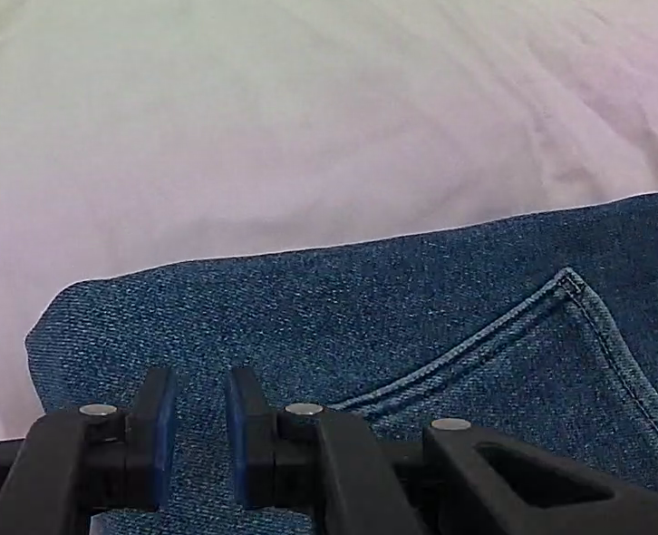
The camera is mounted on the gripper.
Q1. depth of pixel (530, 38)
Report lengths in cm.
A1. 43.6cm.

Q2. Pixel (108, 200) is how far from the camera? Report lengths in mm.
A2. 289mm.

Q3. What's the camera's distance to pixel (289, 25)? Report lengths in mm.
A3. 389mm.

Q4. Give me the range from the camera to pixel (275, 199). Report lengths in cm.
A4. 31.1cm.

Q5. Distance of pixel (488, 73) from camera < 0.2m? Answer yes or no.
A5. No.

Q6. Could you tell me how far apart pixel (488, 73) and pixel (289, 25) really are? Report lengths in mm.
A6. 129mm.

